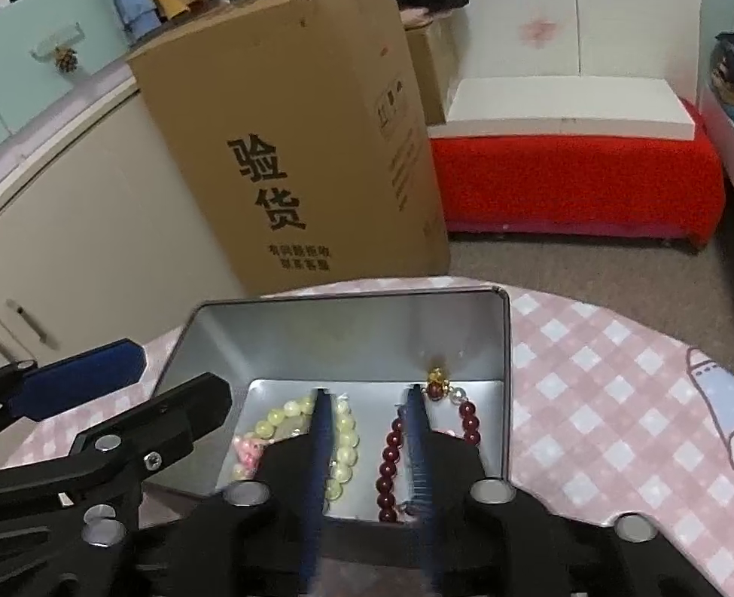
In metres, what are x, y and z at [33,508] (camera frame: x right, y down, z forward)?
(-0.076, 0.048, 0.078)

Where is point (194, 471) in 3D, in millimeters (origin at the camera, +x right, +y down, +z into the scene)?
(-83, 84, 203)

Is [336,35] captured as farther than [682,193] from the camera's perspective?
No

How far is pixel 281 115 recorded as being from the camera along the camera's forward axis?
2.456 ft

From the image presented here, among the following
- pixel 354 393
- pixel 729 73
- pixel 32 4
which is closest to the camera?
pixel 354 393

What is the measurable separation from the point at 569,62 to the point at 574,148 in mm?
392

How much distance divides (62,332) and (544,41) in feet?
4.602

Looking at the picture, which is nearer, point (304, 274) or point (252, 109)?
point (252, 109)

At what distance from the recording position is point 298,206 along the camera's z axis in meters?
0.906

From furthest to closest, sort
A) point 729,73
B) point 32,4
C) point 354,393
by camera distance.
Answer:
point 729,73 → point 32,4 → point 354,393

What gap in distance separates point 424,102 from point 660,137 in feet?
1.970

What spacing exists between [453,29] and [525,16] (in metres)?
0.223

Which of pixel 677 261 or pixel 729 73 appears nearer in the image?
pixel 729 73

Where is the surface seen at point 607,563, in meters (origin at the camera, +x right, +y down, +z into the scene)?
(0.040, 0.044, 0.060)

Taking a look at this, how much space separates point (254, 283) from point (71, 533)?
111.4cm

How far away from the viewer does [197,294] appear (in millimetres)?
1047

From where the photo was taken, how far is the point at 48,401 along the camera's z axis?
139 millimetres

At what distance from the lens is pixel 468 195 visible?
1.190 meters

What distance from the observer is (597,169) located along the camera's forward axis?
101.2 centimetres

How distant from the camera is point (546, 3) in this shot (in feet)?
3.443

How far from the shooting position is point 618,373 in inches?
8.09

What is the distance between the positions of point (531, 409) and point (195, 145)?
856 mm

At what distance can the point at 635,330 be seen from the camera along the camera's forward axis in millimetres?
218
